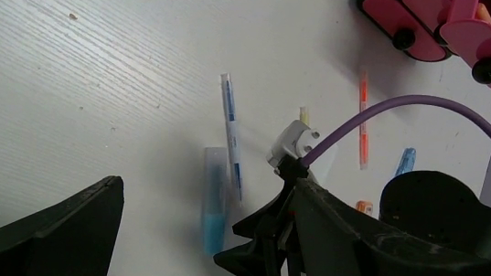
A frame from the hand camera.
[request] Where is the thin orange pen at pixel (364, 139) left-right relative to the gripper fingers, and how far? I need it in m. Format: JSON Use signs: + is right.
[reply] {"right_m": 0.219}
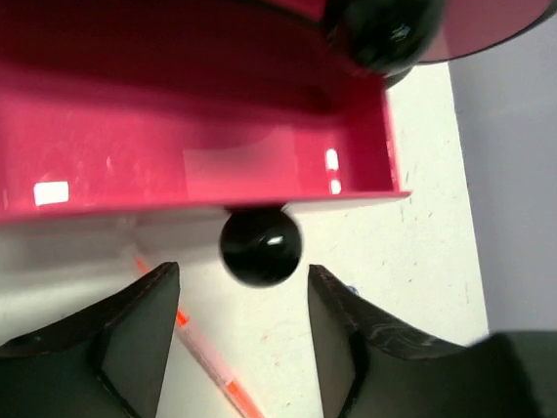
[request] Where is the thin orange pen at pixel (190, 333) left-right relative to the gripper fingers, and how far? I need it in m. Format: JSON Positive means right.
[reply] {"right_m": -0.033}
